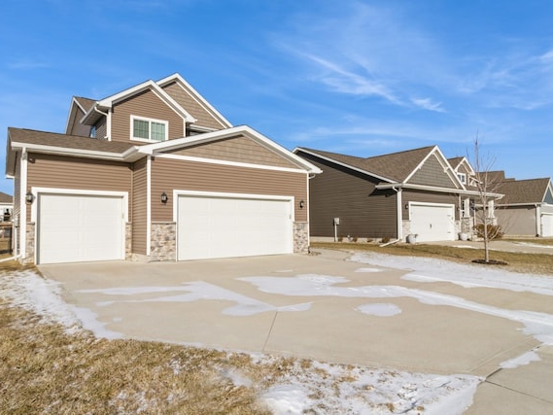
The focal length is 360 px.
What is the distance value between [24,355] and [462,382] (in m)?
4.72

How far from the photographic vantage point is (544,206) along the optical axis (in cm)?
3321

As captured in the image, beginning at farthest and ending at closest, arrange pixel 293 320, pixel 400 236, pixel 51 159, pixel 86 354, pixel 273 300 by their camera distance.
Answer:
pixel 400 236 → pixel 51 159 → pixel 273 300 → pixel 293 320 → pixel 86 354

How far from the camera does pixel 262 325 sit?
206 inches

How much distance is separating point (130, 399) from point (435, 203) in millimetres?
22792

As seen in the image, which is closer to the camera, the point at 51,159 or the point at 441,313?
the point at 441,313

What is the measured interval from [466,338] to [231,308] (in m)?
3.58

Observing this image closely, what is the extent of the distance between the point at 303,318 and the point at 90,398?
3.27 metres

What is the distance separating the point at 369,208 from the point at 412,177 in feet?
10.1

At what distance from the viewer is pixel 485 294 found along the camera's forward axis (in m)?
7.66

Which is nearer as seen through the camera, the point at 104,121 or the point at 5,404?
the point at 5,404

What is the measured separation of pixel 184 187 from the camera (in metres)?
12.4

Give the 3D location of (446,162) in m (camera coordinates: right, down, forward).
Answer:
(11.39, -3.00, 24.20)

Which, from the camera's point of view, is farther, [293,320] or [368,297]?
[368,297]

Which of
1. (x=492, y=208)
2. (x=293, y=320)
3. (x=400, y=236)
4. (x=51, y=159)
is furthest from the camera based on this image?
(x=492, y=208)

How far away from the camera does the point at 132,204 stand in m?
12.9

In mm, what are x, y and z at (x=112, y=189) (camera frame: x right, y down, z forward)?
(-5865, -661, 12600)

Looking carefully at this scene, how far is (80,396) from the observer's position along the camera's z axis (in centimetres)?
318

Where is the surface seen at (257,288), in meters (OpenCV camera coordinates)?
(-0.44, 1.81, 8.01)

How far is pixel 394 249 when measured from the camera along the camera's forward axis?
58.3ft

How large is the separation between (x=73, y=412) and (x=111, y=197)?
10810 mm

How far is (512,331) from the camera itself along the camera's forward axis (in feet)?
17.3

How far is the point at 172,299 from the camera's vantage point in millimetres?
6752
